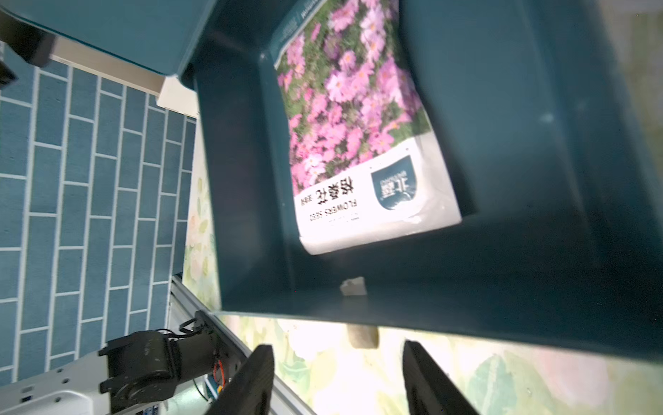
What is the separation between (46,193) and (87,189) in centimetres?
5.8

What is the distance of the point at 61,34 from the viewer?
0.416ft

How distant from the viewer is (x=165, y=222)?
0.624 meters

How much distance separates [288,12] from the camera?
0.178m

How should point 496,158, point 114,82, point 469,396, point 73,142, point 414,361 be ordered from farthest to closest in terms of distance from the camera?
point 114,82 → point 73,142 → point 469,396 → point 496,158 → point 414,361

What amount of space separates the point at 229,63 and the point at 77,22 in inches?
3.23

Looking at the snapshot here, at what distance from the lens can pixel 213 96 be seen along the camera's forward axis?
0.174 m

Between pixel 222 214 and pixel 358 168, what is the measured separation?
9.8cm

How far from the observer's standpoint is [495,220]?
109mm

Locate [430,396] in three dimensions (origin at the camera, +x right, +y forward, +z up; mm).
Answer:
(28, 67, -50)

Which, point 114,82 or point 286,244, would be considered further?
point 114,82

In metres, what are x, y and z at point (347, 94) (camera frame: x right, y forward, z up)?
(0.010, 0.144, 0.062)

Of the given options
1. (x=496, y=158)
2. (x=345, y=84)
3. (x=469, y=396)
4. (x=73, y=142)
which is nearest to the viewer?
(x=496, y=158)

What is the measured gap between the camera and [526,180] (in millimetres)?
101

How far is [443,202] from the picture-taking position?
11.2 centimetres

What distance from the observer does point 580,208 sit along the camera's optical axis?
0.092 meters

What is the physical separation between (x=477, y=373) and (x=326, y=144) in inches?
7.06

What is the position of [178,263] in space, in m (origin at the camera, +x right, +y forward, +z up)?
(-0.420, 0.653, -0.145)

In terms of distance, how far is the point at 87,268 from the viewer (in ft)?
1.707

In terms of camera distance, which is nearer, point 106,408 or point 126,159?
point 106,408

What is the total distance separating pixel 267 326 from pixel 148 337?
18.5cm

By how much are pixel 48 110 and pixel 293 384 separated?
65.2 centimetres

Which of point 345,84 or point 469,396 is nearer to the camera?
point 345,84
